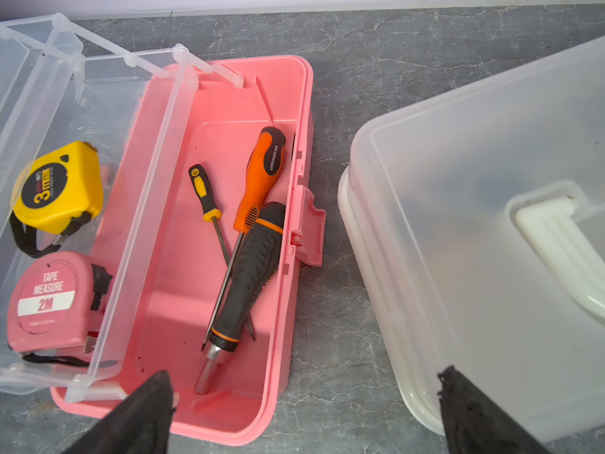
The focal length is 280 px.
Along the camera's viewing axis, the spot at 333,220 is two hundred sixty-six millimetres out.
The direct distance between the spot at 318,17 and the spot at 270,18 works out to sixty-seven millimetres.
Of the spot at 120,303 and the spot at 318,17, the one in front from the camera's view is the spot at 120,303.
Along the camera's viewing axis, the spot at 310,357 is two hundred thirty-one millimetres out.
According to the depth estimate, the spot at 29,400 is two hundred fifty-seven millimetres from the camera.
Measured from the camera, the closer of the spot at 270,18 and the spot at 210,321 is the spot at 210,321.
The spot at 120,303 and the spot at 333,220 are one hundred seventy-six millimetres apart.
